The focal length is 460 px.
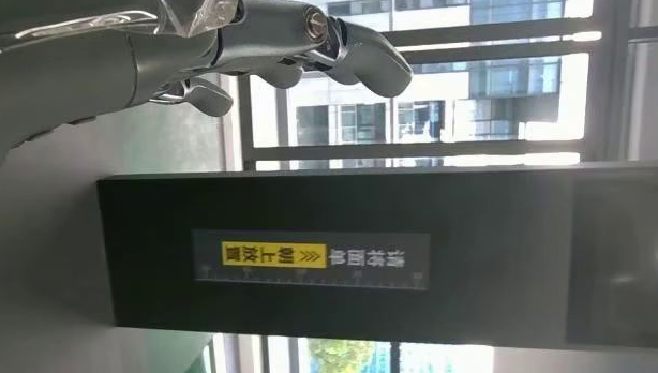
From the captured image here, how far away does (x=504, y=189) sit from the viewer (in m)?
0.307

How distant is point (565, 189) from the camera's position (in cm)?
30.8

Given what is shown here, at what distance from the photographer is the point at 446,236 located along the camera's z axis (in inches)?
12.30

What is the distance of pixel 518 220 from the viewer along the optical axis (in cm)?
30.9

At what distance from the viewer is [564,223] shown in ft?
1.022
